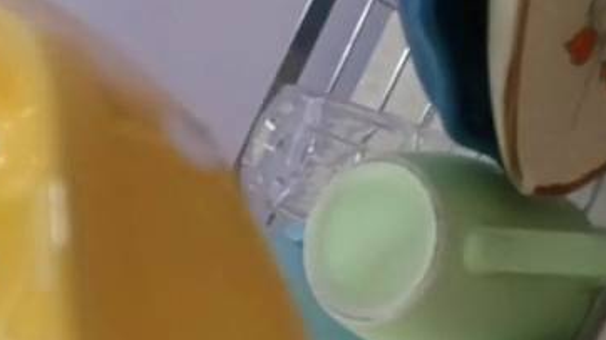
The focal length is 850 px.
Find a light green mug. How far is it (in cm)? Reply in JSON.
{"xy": [466, 275], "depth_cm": 26.0}
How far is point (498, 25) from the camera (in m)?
0.194
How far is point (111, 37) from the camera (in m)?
0.644
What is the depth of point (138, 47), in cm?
64.9
